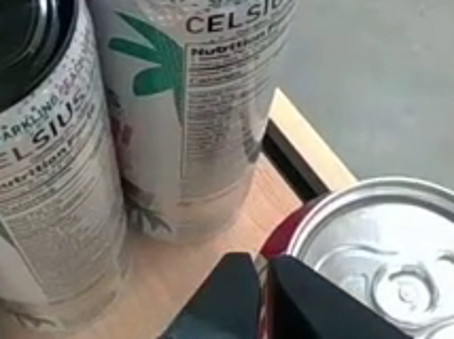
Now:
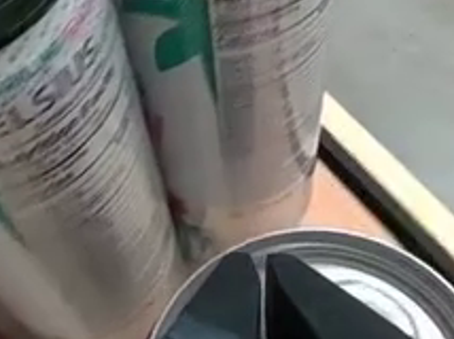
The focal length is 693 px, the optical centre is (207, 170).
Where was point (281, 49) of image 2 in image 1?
[241, 86]
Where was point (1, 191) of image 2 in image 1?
out of view
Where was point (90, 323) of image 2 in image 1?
[57, 296]
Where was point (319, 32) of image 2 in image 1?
[272, 70]
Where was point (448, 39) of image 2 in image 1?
out of view
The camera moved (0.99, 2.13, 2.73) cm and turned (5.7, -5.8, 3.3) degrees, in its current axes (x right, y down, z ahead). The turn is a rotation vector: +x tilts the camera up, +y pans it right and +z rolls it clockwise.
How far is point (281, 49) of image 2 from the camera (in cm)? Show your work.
In image 1: (241, 86)
Lens distortion: small
With the camera's turn undone = (241, 86) rotated by (-5.7, 5.8, -3.3) degrees = (308, 151)
Parallax in y = 151 − 49 = 102 px
Pixels from centre = 151 − 170 = -19 px
Depth = (focal length × move down − pixels from centre × move ahead) / parallax = (693 × 2.13 − (-19) × 2.73) / 102 = (1476.09 − (-51.87)) / 102 = 1527.96 / 102 = 15.0 cm
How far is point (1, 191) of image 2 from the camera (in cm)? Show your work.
In image 1: out of view, so can't triangulate
Depth ≈ 12.5 cm
